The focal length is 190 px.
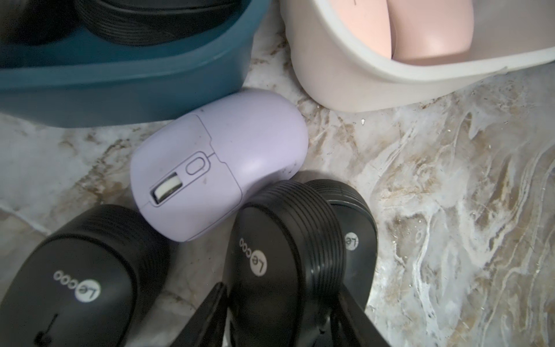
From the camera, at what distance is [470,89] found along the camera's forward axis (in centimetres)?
16.7

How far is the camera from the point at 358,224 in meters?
0.109

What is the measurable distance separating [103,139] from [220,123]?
84 millimetres

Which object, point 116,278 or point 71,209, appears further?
point 71,209

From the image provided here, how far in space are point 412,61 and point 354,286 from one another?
0.469 feet

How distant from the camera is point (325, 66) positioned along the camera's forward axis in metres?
0.101

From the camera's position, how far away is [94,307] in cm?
8.8

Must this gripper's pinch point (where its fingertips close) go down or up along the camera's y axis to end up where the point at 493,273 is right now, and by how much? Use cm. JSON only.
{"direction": "down", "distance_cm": 1.9}

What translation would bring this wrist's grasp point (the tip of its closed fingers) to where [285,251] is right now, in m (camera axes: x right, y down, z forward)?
(0.004, -0.026, -0.025)

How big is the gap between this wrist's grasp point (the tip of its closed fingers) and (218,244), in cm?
4.9

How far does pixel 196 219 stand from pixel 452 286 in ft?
0.635

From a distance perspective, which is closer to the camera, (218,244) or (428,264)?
(218,244)

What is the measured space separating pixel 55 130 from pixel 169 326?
131mm

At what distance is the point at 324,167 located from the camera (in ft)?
0.465

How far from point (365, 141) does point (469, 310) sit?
0.147 m

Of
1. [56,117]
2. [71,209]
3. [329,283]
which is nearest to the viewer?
[329,283]

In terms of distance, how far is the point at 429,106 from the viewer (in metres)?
0.159

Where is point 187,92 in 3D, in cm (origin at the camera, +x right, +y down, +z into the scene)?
(-4.0, -3.8, 8.9)

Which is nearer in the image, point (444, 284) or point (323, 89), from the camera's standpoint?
point (323, 89)

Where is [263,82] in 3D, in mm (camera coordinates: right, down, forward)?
(-8, -66, 139)

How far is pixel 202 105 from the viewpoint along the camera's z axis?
10.8 cm

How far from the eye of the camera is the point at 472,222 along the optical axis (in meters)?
0.157

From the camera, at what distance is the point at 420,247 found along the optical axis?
149mm

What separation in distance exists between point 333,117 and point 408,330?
156 millimetres

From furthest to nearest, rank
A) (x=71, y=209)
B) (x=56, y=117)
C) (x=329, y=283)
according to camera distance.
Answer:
(x=71, y=209) > (x=56, y=117) > (x=329, y=283)

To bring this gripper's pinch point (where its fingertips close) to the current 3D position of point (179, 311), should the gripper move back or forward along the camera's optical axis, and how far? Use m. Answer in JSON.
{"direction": "forward", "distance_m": 0.025}

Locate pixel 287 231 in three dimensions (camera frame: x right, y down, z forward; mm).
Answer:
(5, 18, 72)
